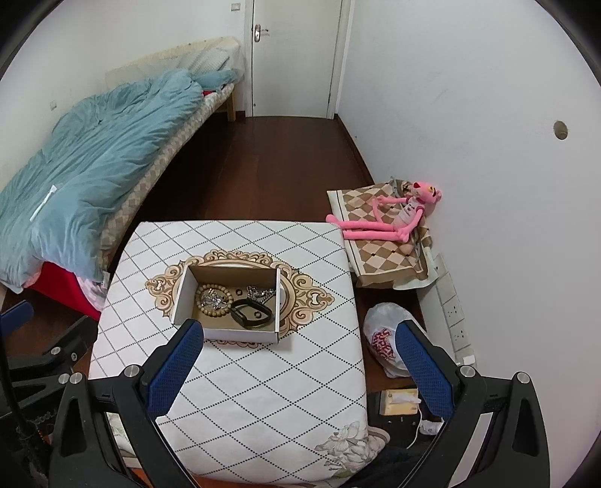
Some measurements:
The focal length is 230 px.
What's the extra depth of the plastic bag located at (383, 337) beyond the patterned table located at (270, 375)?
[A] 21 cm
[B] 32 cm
B
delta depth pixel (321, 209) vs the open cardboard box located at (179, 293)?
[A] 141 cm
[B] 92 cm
B
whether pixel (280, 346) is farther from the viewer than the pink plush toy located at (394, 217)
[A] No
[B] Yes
A
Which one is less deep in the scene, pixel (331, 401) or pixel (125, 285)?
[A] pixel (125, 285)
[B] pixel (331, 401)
B
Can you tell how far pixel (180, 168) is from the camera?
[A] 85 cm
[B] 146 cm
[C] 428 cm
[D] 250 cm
B
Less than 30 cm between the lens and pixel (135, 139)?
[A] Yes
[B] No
B
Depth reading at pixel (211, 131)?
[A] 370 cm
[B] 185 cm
B
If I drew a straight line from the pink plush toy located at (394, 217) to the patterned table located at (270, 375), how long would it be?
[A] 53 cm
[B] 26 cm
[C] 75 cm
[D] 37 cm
C
